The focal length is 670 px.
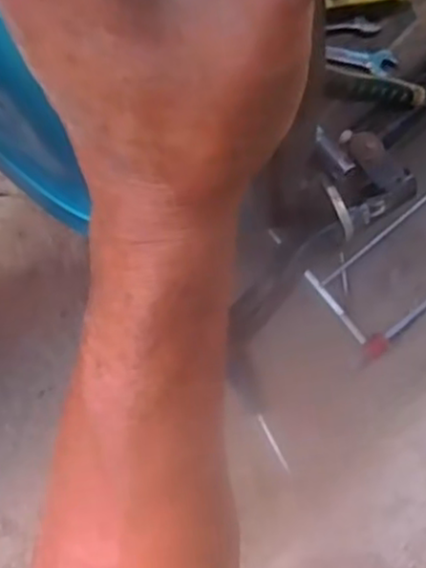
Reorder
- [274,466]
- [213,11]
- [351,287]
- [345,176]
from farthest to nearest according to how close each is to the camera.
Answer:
[351,287], [274,466], [345,176], [213,11]

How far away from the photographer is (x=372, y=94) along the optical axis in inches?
23.27

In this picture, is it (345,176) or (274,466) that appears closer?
(345,176)

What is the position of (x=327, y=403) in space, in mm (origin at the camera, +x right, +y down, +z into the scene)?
(135, 143, 787)

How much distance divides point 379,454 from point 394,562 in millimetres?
125

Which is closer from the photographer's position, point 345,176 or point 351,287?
point 345,176

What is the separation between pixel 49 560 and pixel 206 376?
0.318 feet

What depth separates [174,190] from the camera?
19.2cm

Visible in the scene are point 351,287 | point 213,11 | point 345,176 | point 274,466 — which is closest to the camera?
point 213,11

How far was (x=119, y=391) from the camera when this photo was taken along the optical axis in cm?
22.2

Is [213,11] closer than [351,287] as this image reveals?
Yes

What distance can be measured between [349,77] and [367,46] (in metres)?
0.063

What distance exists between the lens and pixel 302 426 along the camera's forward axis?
2.564 ft

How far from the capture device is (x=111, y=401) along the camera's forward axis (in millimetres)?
224

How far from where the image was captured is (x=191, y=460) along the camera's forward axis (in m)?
0.243

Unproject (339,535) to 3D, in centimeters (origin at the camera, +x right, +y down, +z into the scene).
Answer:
(13.7, 27.3, 70.0)

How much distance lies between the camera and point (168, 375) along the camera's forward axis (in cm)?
22.4

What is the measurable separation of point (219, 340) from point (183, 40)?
0.104 m

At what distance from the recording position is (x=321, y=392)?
794 millimetres

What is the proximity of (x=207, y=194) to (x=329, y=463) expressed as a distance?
2.027 feet

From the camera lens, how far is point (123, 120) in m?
0.180

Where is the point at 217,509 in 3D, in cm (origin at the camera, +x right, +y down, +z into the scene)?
(0.2, 9.0, 26.0)

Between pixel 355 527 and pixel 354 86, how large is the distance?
0.439 metres
